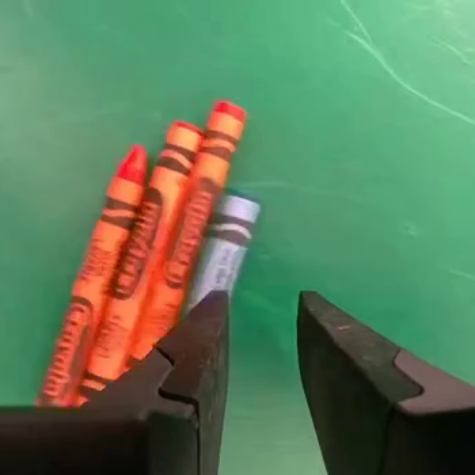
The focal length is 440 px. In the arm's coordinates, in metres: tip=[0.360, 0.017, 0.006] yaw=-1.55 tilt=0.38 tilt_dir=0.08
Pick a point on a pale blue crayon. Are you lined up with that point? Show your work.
Pale blue crayon: pixel (221, 244)
Spot straight below the gripper: (269, 308)
Error right in the picture: about -0.013 m
Error up in the picture: about 0.017 m
Picture right, in the arm's axes = (cos(yaw), sin(yaw)) = (cos(-1.55), sin(-1.55)) = (0.021, -1.000)
Picture up, in the arm's axes = (-sin(yaw), cos(yaw)) = (1.000, 0.021)
Move = error right * picture right + error up * picture up = -0.013 * (0.021, -1.000) + 0.017 * (1.000, 0.021) = (0.017, 0.013) m
Target = tip + move = (0.360, 0.017) + (0.017, 0.013) = (0.377, 0.030) m
Length of the move = sqrt(0.017^2 + 0.013^2) = 0.021 m
Lined up (within 0.02 m)? 0.021 >= 0.02, so no
